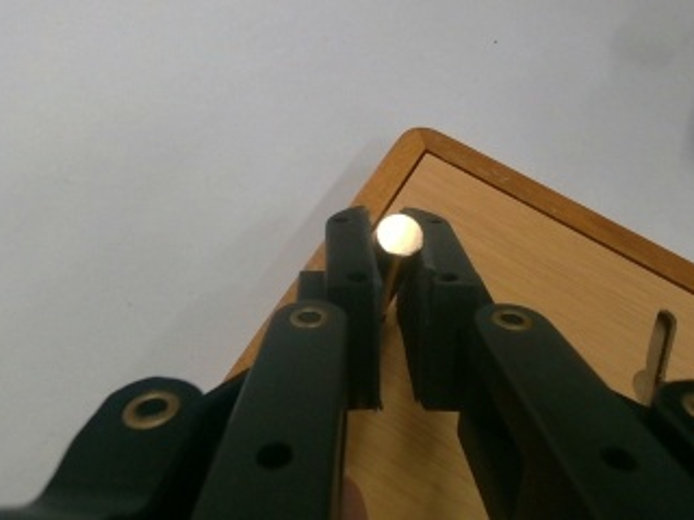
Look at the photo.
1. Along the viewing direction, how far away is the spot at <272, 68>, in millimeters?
around 173 millimeters
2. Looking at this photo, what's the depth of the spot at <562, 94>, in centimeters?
around 18.7 centimeters
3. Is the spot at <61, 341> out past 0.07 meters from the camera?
yes
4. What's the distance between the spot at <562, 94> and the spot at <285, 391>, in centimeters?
around 17.9 centimeters
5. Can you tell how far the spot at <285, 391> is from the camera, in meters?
around 0.060 meters
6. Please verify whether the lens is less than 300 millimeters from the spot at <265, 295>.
yes
